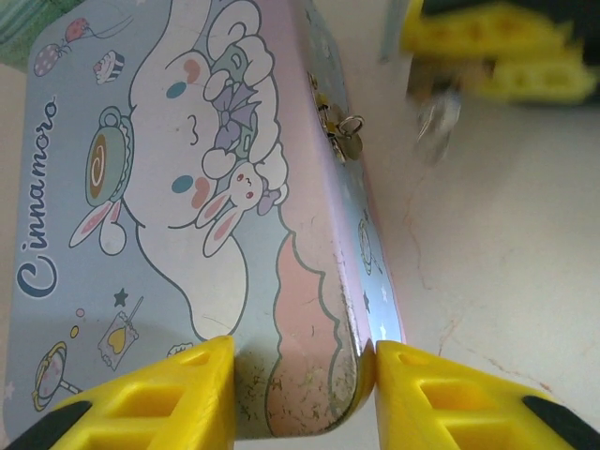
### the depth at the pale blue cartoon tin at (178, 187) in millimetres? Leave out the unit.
109

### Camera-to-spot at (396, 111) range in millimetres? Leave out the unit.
166

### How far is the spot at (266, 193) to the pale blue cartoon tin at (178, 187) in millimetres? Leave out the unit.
31

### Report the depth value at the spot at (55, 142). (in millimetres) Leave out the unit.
141

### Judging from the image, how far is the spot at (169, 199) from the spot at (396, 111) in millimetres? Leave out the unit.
109

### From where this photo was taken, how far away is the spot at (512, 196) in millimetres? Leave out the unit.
140

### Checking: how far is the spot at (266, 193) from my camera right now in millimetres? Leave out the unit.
95

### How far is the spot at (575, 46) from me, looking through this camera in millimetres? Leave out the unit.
95

